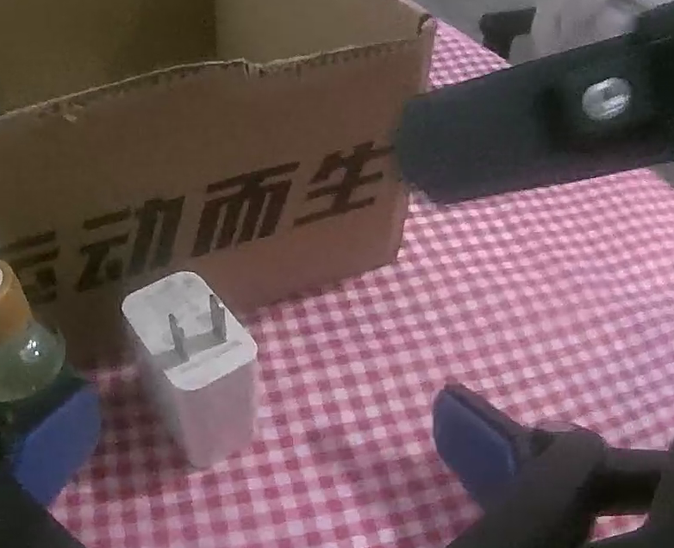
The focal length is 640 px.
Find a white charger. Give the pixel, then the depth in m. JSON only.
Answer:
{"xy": [194, 367], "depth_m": 0.180}

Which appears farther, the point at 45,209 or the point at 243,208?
the point at 243,208

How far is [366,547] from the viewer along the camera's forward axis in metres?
0.192

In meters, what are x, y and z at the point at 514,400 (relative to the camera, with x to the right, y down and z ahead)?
(0.067, 0.048, 0.236)

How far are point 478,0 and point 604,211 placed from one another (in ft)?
5.526

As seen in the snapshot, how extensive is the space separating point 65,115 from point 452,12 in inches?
68.19

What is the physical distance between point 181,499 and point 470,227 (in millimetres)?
182

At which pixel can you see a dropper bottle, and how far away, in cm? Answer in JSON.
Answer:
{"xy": [6, 337], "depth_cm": 15.6}

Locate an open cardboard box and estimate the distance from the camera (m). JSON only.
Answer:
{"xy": [58, 182], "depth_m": 0.170}

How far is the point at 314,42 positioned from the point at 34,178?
0.508 feet

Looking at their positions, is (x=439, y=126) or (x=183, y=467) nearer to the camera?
(x=439, y=126)

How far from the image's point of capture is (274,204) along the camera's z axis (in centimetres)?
22.0

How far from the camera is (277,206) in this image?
0.222 m

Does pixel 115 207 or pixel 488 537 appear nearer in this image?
pixel 488 537

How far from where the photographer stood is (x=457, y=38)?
1.399 feet

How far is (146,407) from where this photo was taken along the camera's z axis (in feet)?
0.728

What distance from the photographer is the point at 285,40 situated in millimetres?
300

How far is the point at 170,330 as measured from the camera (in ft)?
0.615

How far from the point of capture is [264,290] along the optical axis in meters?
0.251

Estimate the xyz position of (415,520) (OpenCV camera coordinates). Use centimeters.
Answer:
(2.7, 8.0, 19.9)
